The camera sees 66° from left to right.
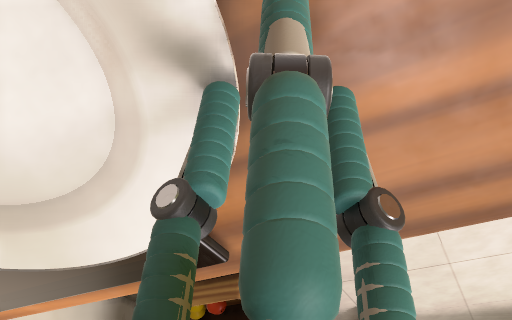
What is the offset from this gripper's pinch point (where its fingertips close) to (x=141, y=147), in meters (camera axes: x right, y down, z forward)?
(-0.060, 0.017, 0.050)

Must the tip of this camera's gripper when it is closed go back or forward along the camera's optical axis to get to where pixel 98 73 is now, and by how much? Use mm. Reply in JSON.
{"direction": "forward", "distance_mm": 30}

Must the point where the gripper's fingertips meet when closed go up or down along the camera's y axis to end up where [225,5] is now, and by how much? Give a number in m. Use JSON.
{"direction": "up", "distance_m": 0.036}

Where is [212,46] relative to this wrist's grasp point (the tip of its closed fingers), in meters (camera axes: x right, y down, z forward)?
(-0.023, -0.017, 0.008)

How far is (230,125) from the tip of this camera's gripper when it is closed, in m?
0.020

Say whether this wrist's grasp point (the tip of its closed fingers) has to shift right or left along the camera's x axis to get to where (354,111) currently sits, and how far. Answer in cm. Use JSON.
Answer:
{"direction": "right", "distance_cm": 2.5}

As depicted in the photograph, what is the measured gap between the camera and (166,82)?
15.0 cm

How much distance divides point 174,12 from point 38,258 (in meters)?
0.197

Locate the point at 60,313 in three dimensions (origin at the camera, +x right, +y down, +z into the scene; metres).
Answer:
(-1.047, 0.822, 2.103)

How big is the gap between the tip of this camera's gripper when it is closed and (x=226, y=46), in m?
0.026

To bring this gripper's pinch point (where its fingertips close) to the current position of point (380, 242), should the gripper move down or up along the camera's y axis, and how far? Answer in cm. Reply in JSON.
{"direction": "down", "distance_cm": 4.4}

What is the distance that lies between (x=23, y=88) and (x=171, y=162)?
0.225ft

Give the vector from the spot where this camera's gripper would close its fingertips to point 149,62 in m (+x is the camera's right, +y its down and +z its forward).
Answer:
(-0.047, -0.013, 0.015)

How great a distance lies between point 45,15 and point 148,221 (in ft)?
0.384

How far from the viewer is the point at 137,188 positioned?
0.654 ft

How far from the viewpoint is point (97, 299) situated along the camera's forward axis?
387mm

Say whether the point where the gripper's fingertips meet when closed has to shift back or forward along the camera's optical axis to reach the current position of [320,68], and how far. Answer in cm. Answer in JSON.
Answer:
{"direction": "back", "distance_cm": 5.5}

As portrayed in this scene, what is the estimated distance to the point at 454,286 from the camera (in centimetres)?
215.8

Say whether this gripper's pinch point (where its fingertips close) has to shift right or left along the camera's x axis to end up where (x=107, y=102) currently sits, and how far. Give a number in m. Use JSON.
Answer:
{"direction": "left", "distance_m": 0.072}

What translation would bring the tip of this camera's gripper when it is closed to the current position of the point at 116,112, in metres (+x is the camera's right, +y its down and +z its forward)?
(-0.070, 0.001, 0.045)
